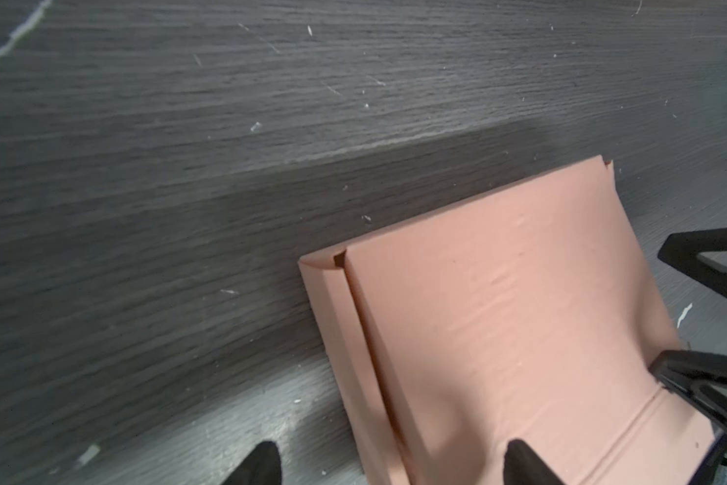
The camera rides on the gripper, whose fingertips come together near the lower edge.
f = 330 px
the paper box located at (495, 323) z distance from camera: 11 cm
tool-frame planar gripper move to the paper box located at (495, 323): right by 4 cm and up by 2 cm
